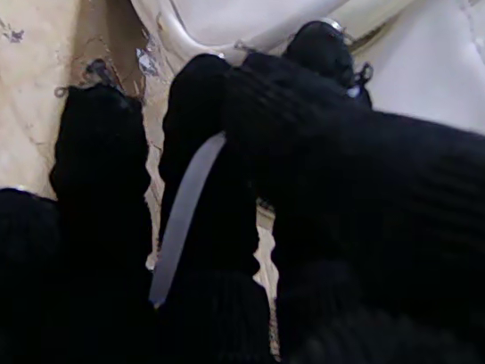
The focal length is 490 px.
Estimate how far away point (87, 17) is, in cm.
23.2
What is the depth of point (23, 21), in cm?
17.9
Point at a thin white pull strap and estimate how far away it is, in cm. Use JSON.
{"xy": [205, 157], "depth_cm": 10.5}
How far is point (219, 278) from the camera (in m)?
0.100
